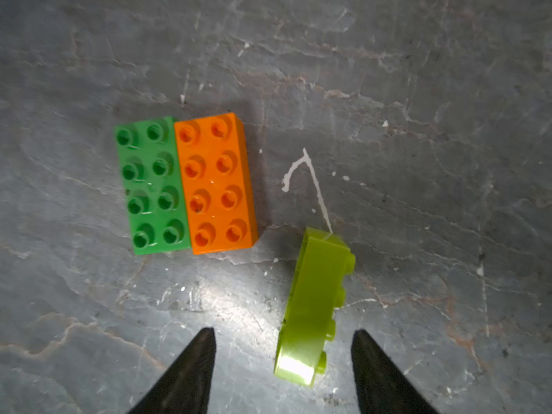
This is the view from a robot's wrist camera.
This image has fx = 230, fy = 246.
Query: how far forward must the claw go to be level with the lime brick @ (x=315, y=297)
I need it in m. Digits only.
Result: 0.014
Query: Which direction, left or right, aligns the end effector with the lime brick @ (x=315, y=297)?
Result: right
